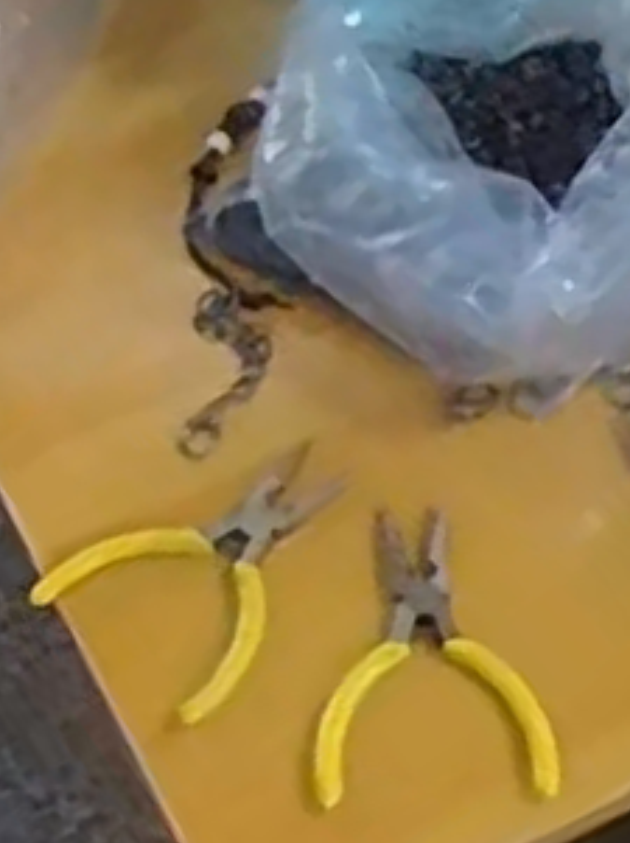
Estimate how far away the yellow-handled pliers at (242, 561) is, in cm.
57.1
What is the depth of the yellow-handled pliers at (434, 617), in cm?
54.0
